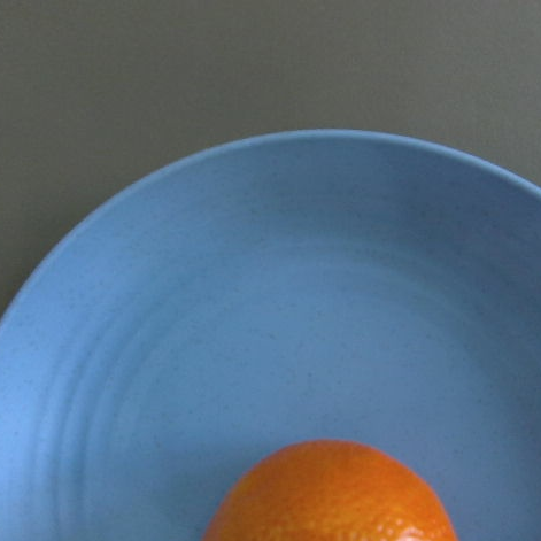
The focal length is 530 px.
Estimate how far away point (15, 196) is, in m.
0.206
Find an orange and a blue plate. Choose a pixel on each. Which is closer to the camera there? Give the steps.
Orange: at (321, 494), depth ≈ 12.5 cm
Blue plate: at (377, 290), depth ≈ 17.9 cm
Comparison: 12.5 < 17.9
Answer: orange
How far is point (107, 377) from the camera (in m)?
0.185
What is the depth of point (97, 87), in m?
0.204
